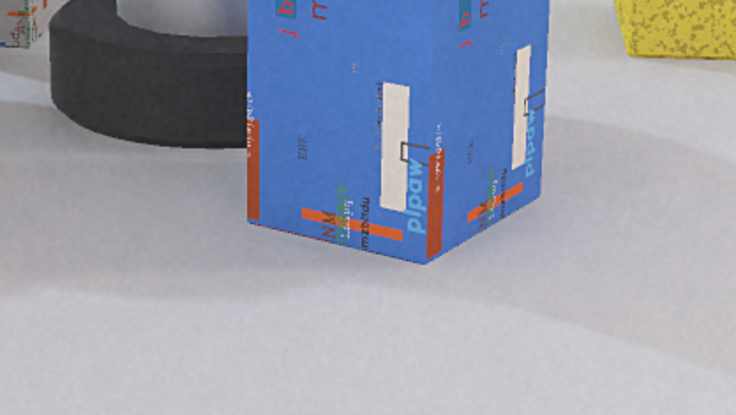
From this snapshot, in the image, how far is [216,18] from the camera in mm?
774

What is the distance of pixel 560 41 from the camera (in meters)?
0.911

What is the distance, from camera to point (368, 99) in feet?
2.156

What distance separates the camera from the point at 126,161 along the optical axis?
2.466ft

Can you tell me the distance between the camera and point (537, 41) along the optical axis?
699 millimetres

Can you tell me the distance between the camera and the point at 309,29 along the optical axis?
2.169 feet

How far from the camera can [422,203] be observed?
65.7 cm

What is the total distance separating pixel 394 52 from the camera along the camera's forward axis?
64.7 cm

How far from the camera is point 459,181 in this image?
671 mm
